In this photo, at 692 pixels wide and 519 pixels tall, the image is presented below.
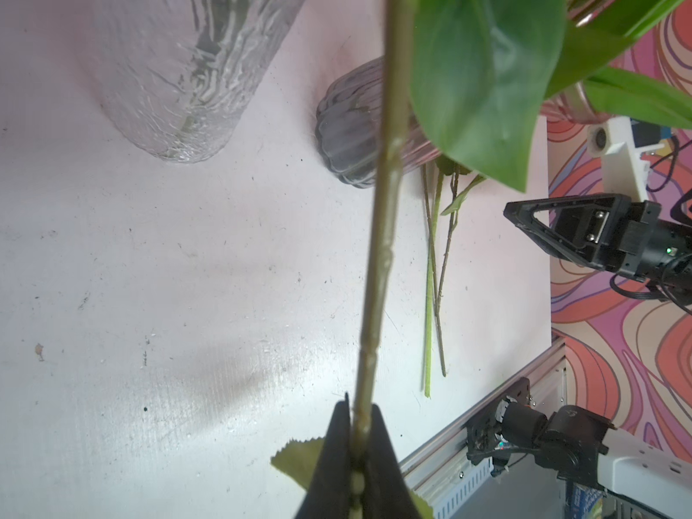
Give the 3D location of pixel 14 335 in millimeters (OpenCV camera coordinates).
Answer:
(-201, 43, 182)

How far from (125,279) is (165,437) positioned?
0.384ft

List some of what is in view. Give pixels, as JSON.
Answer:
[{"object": "sunflower stem", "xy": [378, 251]}]

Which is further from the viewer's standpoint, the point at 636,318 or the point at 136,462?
the point at 636,318

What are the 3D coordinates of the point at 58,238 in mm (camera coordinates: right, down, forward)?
(-184, -13, 191)

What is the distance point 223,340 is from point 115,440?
0.090 meters

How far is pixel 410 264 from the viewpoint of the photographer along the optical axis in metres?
0.372

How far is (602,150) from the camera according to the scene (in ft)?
0.931

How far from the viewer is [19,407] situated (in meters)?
0.184

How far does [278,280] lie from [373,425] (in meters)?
0.206

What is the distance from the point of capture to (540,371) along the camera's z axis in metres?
0.605

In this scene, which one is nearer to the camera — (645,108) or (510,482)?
(645,108)

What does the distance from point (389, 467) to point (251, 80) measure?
15.5cm

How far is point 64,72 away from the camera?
0.619 feet

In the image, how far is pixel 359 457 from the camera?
0.239 ft

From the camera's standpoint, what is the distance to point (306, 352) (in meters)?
0.292

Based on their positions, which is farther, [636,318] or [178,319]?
[636,318]

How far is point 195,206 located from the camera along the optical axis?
233mm
